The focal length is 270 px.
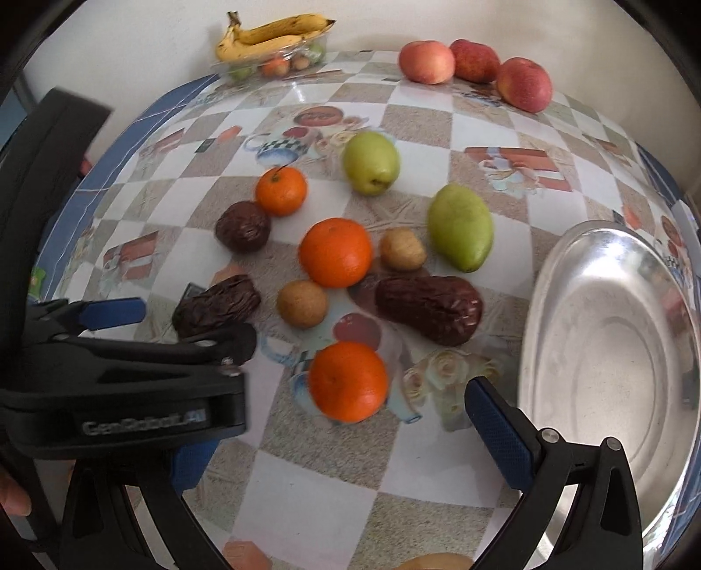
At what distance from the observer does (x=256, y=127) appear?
9.27 inches

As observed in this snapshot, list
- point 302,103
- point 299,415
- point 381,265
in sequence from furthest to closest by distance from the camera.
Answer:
point 302,103, point 381,265, point 299,415

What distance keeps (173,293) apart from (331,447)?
0.151 meters

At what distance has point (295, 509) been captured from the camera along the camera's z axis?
11.0cm

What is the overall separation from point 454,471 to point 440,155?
8.70 inches

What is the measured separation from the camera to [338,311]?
150 millimetres

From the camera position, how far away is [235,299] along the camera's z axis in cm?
13.6

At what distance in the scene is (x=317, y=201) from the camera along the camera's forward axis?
0.183m

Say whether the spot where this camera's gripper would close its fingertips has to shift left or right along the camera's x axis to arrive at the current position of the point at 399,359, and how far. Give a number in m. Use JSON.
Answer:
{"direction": "right", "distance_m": 0.025}

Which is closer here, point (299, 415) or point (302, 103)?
point (299, 415)

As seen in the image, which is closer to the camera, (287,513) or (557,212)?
(287,513)

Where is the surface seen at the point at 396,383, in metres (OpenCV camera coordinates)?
(0.024, 0.042, 0.131)

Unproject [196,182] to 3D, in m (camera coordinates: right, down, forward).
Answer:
(-0.151, -0.118, 0.216)

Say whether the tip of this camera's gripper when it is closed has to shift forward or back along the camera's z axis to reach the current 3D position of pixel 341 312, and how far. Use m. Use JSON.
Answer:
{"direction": "forward", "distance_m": 0.020}

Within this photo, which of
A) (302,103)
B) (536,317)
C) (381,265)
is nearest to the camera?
(536,317)

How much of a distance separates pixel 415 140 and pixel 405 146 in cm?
1.3

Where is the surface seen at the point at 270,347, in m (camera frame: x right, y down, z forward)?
(-0.044, 0.026, 0.145)

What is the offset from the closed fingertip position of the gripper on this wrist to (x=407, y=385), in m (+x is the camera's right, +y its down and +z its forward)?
(0.029, 0.006, 0.001)

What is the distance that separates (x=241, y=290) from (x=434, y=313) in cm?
10.0

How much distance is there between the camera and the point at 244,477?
0.118 m

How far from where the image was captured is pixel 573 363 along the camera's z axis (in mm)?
120

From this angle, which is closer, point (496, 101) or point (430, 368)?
point (430, 368)

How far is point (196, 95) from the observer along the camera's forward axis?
344 millimetres

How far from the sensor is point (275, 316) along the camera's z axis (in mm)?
152

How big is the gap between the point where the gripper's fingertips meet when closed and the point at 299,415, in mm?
35

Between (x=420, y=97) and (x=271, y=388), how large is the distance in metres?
0.305

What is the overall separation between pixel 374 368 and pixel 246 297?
7.9 centimetres
